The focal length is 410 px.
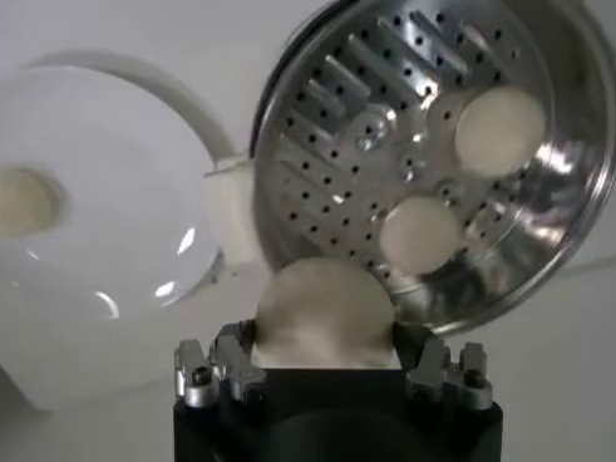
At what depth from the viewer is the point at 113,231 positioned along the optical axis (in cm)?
52.1

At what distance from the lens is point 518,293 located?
37.7 centimetres

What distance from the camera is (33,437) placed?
0.584m

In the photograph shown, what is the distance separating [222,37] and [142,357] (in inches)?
18.38

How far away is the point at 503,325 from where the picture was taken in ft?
1.931

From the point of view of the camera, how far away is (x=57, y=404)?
0.627 m

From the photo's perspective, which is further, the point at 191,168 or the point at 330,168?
the point at 191,168

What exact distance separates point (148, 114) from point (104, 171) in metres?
0.093

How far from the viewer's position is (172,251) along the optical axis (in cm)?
54.3

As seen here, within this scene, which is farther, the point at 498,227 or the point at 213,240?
the point at 213,240

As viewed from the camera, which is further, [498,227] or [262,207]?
[498,227]

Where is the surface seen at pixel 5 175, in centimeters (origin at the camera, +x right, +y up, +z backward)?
(-34.8, 6.4, -46.6)

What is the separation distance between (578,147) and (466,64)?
4.98 inches

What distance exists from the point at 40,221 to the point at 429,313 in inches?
17.91

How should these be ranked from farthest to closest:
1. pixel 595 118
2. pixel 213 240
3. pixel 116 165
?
1. pixel 213 240
2. pixel 116 165
3. pixel 595 118

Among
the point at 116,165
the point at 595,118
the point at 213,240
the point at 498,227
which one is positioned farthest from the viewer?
the point at 213,240

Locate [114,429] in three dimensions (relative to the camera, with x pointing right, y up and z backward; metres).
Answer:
(-0.275, -0.282, -0.575)

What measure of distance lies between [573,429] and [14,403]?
76.5 cm

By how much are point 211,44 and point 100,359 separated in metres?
0.477

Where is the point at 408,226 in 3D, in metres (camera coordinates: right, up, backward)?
(0.093, 0.004, -0.382)

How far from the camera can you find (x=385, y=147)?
37.6cm

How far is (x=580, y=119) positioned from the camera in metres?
0.353

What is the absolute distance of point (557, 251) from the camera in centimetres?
37.0
